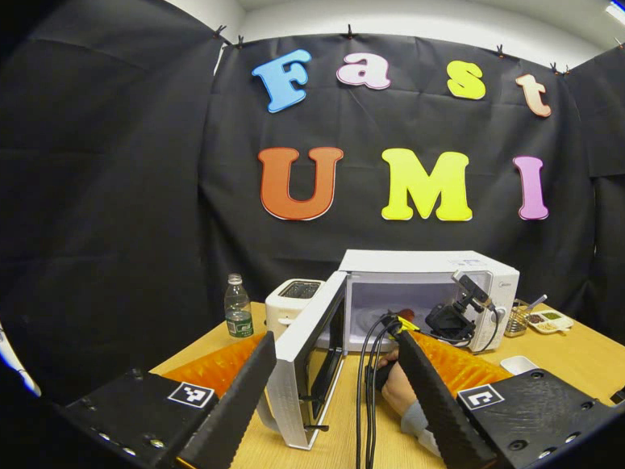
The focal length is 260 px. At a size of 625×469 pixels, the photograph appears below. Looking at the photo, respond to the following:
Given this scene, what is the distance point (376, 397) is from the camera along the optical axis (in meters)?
0.369

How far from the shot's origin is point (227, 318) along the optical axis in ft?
1.753

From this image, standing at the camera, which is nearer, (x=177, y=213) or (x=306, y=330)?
(x=306, y=330)

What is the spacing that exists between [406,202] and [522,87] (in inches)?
34.64

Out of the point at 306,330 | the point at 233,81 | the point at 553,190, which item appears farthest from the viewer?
the point at 233,81

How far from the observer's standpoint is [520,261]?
29.40 inches

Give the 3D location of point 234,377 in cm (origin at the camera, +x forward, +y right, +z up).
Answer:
(10.1, -3.9, -7.6)

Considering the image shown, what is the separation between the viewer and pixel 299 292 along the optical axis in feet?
1.965

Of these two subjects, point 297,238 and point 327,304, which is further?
point 297,238

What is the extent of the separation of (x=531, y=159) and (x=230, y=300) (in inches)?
45.59

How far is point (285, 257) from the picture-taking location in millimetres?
920

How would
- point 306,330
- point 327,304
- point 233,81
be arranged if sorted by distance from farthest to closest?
point 233,81 → point 327,304 → point 306,330

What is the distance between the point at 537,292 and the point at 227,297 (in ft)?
3.604

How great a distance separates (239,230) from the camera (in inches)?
36.53

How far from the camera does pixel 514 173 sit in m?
0.731

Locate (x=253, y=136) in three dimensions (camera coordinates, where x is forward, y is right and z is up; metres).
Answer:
(0.909, -0.236, 0.419)

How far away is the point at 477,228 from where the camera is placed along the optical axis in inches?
31.31

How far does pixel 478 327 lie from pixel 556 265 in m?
0.660

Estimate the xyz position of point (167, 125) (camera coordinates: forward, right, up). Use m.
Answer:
(0.724, -0.523, 0.415)

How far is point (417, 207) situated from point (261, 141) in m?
0.641

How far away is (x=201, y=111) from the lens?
83.4 cm

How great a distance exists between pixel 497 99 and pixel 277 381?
1235mm
